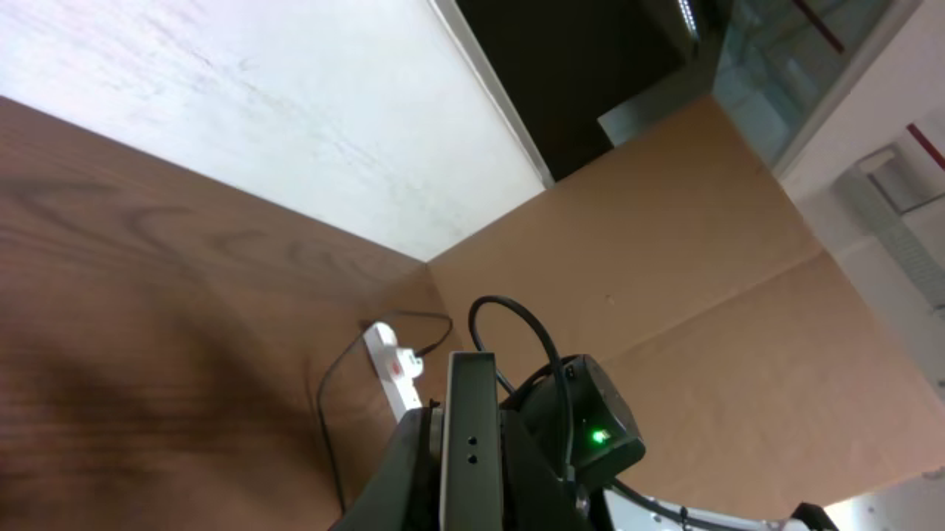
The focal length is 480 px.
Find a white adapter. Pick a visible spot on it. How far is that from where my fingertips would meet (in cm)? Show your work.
Where the fingertips would meet: at (471, 436), depth ≈ 9.5 cm
White adapter: at (399, 366), depth ≈ 74.1 cm
Ahead = object depth - fingertip depth = 74.1 - 9.5 = 64.6 cm
Right of the fingertips ≈ -11.7 cm
Down from the fingertips ≈ 12.0 cm
Distance = √(ahead² + right² + down²) = √(64.6² + (-11.7)² + 12.0²) = 66.7 cm
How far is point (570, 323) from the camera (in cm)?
108.7
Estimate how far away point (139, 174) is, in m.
0.519
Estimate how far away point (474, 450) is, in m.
0.080
